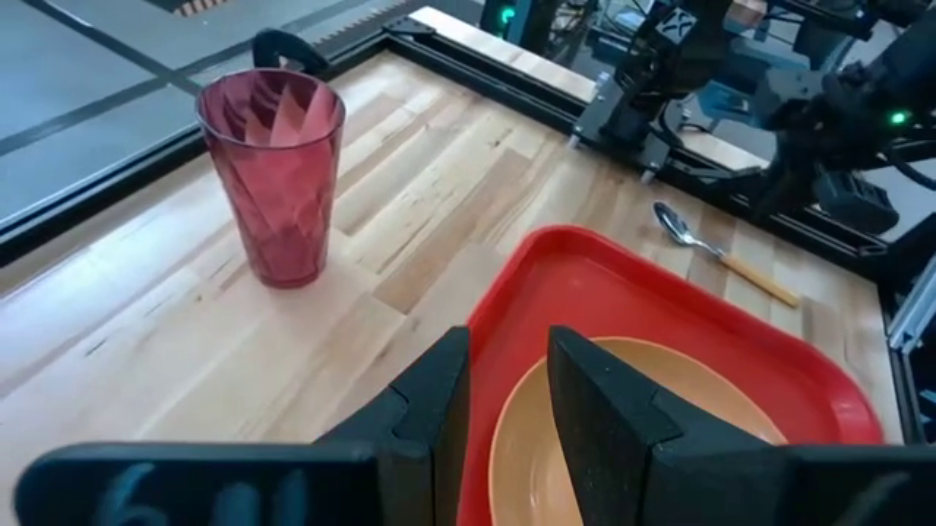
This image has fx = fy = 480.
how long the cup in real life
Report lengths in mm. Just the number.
166
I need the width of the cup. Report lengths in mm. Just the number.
82
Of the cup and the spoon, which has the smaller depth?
cup
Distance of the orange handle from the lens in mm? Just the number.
546
